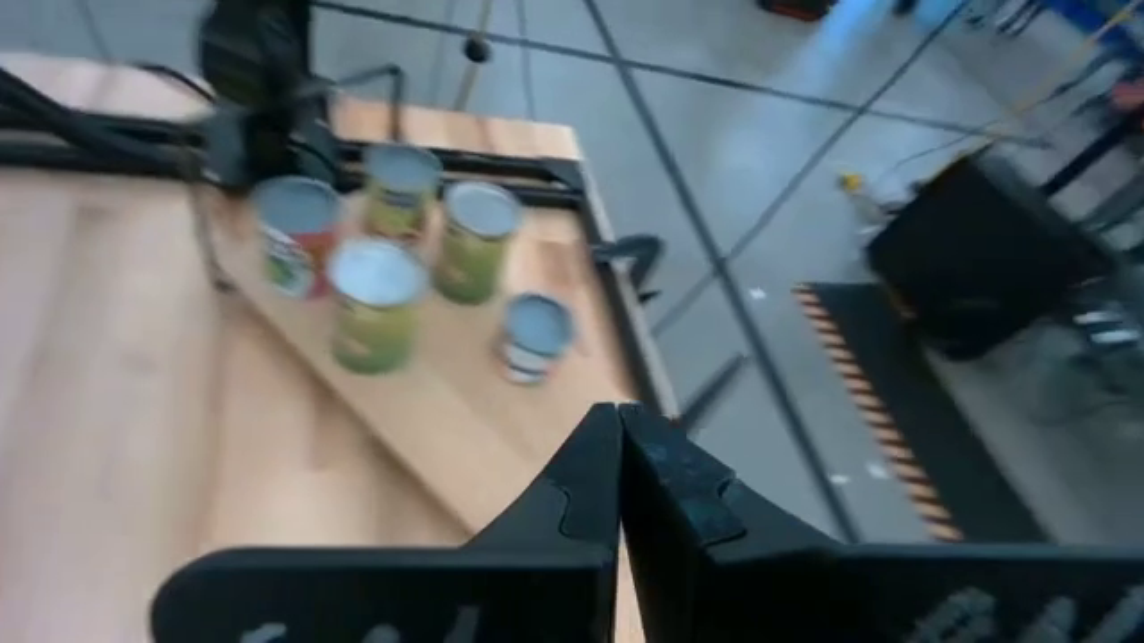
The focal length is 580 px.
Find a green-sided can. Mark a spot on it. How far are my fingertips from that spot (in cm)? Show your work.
Where the fingertips would meet: at (623, 425), depth ≈ 10.9 cm
Green-sided can: at (403, 167), depth ≈ 53.6 cm
Ahead = object depth − fingertip depth = 53.6 − 10.9 = 42.7 cm
Right of the fingertips ≈ -16.2 cm
Down from the fingertips ≈ -16.5 cm
Straight-line distance = √(ahead² + right² + down²) = √(42.7² + (-16.2)² + (-16.5)²) = 48.6 cm
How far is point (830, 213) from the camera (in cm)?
276.9
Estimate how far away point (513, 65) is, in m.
2.734
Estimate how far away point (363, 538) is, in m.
0.457
